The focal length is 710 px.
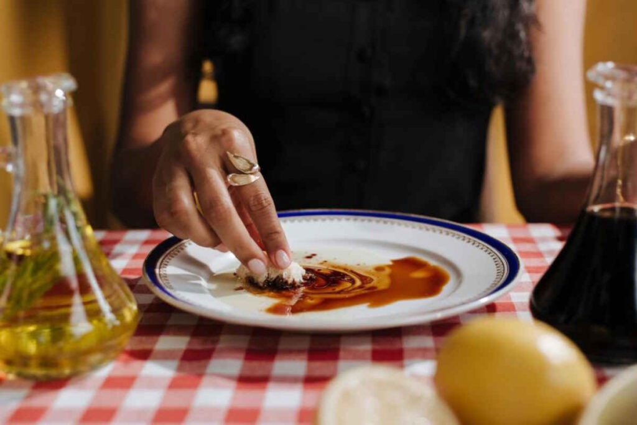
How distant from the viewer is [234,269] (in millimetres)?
893

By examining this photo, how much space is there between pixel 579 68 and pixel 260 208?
40.2 inches

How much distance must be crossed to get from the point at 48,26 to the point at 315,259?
36.0 inches

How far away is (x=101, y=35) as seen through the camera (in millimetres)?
1728

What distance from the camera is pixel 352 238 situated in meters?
1.00

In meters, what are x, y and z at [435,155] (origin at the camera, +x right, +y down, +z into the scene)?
(0.26, -0.12, 1.57)

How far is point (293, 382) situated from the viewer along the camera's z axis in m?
0.63

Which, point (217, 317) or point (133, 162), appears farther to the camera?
point (133, 162)

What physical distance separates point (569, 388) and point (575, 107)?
1.18 m

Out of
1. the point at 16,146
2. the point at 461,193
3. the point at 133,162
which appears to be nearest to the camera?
the point at 16,146

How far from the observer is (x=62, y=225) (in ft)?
2.09

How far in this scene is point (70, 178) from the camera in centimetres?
63

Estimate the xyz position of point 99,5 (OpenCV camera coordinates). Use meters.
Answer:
(-0.52, -0.49, 1.69)

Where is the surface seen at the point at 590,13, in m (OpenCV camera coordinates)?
(0.74, -0.54, 1.94)

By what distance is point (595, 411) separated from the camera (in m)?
0.47

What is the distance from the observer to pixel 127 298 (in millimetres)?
681

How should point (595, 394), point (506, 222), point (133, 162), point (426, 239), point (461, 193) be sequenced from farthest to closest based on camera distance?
point (506, 222) > point (461, 193) > point (133, 162) > point (426, 239) > point (595, 394)

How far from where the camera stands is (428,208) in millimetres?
1598

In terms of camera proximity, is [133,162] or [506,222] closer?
[133,162]

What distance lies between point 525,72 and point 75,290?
1152mm

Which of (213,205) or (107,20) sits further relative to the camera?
(107,20)

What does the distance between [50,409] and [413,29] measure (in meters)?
1.14

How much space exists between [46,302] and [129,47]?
3.43 feet
